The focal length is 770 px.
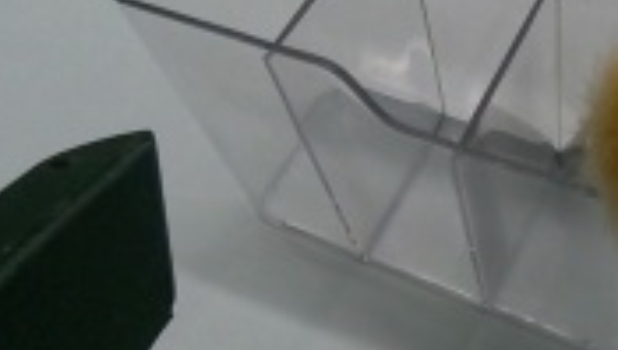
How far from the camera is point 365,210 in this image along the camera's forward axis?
7.99 inches

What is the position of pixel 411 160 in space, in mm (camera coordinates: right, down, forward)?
(22, -3, 163)

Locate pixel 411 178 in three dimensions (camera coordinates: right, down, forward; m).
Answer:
(0.023, 0.001, 0.170)

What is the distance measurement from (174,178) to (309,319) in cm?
7.5

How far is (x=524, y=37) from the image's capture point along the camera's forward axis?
17.0 centimetres

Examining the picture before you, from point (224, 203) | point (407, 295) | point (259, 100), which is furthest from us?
point (224, 203)

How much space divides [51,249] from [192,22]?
0.324ft

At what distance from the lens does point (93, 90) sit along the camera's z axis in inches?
12.29

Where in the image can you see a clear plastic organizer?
(429, 86)

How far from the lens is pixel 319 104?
0.540 ft

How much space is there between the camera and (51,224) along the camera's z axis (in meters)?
0.076

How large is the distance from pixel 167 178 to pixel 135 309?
0.630 feet

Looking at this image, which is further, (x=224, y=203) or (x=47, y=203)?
(x=224, y=203)

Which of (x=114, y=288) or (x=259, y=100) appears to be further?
(x=259, y=100)

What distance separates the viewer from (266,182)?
22.8cm

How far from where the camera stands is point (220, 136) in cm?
21.7

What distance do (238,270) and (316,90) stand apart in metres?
0.106

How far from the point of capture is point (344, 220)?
219 millimetres
